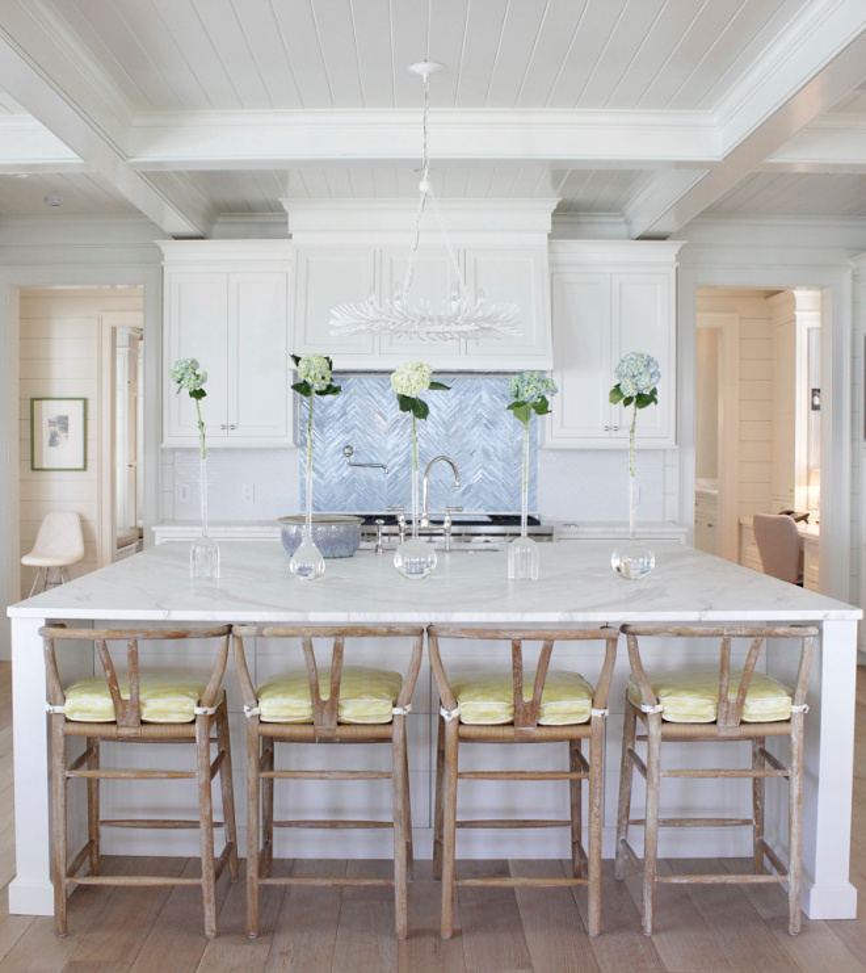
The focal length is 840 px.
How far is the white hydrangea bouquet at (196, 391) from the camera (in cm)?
274.2
